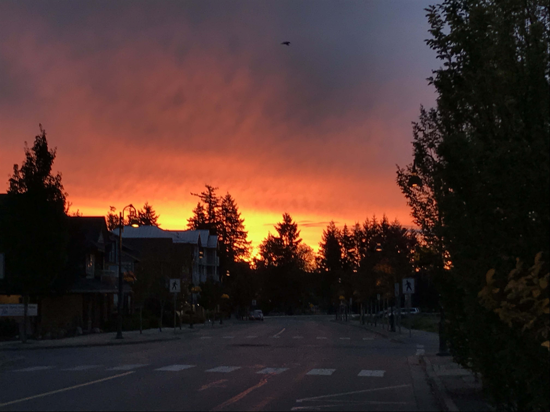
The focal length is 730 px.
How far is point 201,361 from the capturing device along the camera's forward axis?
79.5 feet

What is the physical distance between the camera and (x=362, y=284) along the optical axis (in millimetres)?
70125

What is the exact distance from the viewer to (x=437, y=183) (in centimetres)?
1152

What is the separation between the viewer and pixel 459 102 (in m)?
12.3

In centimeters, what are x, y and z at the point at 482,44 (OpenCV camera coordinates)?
(324, -254, 1138)

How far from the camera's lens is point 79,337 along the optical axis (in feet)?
139

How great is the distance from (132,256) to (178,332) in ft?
50.6

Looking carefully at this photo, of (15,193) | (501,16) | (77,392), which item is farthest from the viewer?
(15,193)

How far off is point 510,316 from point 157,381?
429 inches

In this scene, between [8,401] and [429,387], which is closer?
[8,401]

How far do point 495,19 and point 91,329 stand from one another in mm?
41674

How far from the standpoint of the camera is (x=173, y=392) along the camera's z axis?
50.1 ft

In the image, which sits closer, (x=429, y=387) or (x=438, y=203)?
(x=438, y=203)

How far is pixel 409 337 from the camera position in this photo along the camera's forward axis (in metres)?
41.5

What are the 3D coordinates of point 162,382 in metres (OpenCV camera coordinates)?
(-2.70, 4.25, 17.47)

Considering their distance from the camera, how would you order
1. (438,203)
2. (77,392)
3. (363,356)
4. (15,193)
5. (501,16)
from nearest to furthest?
(501,16) < (438,203) < (77,392) < (363,356) < (15,193)

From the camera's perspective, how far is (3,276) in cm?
2719

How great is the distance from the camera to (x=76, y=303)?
49.0m

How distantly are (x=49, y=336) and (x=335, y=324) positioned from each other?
3814 cm

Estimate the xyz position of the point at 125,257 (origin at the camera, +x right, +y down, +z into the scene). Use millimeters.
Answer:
(-13194, 4506, 64062)

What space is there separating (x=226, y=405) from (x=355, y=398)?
9.95 feet

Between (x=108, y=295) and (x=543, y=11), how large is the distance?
49677 mm

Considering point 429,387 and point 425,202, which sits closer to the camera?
point 429,387
